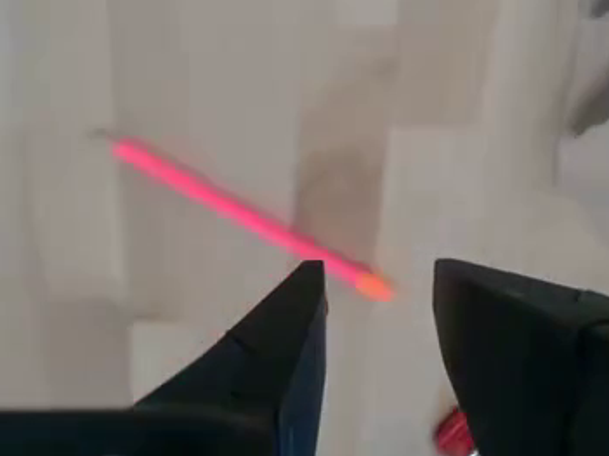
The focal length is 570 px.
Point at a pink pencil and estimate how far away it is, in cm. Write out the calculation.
Position in the image: (132, 153)
Opposite edges: (111, 140), (391, 296)
Span in the image = sqrt((391 - 111)**2 + (296 - 140)**2) = 321 px
Physical span ~ 17.6 cm
Distance from the camera = focal length * physical span / span in the image = 570 * 17.6 / 321 = 31.3 cm
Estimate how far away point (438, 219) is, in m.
0.31
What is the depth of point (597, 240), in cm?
31.9
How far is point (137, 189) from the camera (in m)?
0.30
